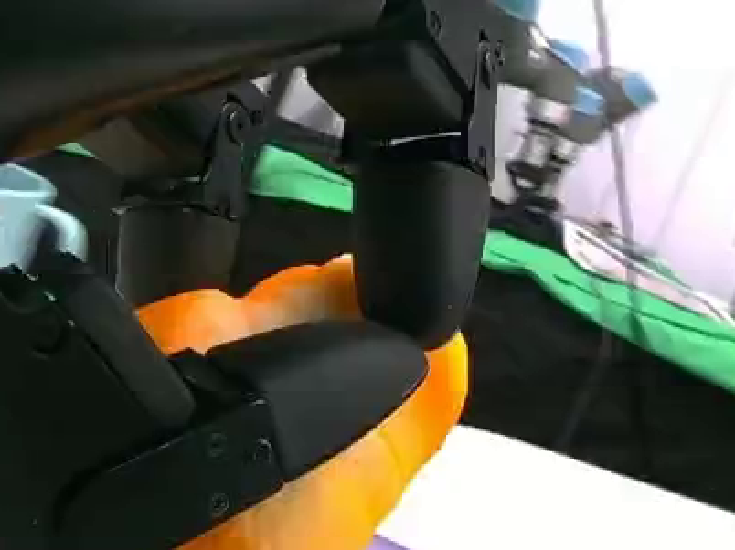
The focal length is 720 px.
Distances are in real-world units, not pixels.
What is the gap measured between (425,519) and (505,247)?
0.555 m

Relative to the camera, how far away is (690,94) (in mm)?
1996

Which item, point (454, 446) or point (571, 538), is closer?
point (571, 538)

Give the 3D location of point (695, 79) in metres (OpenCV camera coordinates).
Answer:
(0.942, -0.563, 1.989)

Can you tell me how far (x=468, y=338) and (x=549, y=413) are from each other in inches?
4.86

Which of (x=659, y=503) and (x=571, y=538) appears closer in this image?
(x=571, y=538)

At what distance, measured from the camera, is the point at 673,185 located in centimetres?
203.2

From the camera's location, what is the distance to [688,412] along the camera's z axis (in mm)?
802

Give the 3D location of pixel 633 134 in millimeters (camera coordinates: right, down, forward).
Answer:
(760, -404, 2006)

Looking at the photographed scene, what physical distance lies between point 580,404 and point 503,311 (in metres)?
0.135

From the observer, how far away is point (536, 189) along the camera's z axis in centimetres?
128.8

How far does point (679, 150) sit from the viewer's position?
202.1 centimetres

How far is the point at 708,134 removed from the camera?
2.016 m

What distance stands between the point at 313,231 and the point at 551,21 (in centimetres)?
126.0

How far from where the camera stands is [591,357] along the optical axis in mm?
799

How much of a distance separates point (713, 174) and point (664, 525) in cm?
179.6

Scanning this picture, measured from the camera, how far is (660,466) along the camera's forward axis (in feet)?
2.646

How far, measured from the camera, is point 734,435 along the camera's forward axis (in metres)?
0.804

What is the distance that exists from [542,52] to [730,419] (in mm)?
650

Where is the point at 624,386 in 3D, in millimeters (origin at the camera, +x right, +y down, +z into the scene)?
(286, 124, 801)
